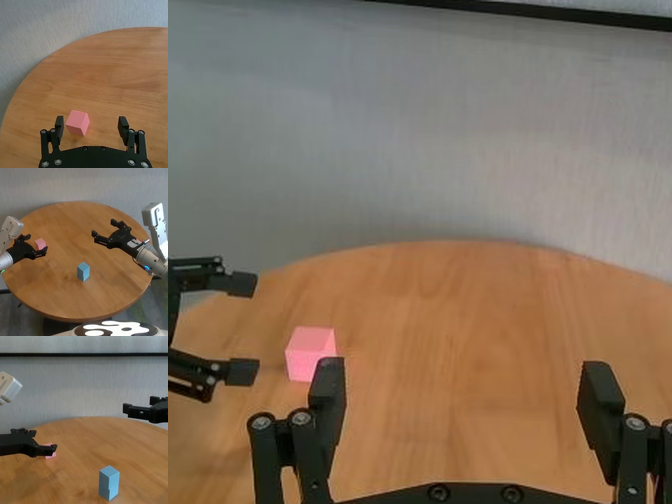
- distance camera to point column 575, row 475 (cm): 37.8
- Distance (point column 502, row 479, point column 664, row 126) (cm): 33.1
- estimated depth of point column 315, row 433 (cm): 13.9
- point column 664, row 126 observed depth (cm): 50.2
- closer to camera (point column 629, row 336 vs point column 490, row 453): point column 490, row 453
